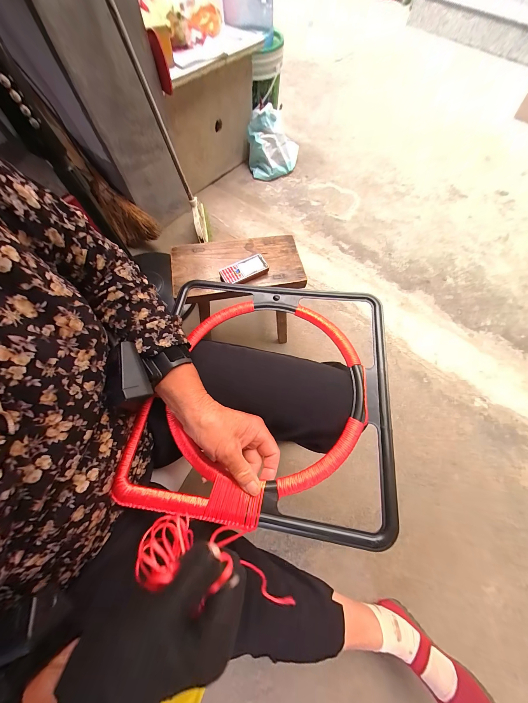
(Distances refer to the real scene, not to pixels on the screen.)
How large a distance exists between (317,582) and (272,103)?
6.456ft

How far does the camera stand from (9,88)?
0.39 meters

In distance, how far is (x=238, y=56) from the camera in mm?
952

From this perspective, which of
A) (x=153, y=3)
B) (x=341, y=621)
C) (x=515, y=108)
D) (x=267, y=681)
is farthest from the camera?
(x=515, y=108)

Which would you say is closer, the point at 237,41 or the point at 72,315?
the point at 72,315

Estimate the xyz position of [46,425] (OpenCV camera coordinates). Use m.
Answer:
(-0.178, 0.060, 0.190)

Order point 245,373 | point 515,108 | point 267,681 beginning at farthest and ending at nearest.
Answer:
1. point 515,108
2. point 267,681
3. point 245,373

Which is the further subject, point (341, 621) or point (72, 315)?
point (341, 621)

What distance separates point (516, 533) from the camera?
0.69 meters

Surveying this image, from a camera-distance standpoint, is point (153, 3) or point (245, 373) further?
point (153, 3)

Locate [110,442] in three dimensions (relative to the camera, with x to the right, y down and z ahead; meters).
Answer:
(-0.160, 0.095, 0.243)

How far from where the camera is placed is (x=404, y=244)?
116.2 cm

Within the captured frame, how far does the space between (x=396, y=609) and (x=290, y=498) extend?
1.091ft

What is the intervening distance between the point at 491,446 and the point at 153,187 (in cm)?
160.5

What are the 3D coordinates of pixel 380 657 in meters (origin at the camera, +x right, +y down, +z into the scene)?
(0.293, 0.767, 0.583)

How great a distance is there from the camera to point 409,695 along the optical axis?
0.55 m

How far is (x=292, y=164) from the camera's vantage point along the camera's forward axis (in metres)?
1.43

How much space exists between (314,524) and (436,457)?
0.75 metres

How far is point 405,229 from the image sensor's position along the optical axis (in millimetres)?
1199

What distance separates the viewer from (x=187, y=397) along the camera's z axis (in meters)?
0.27

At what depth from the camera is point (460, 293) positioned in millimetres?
1070

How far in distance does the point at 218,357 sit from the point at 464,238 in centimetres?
149.5

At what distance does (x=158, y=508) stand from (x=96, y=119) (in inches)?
40.17
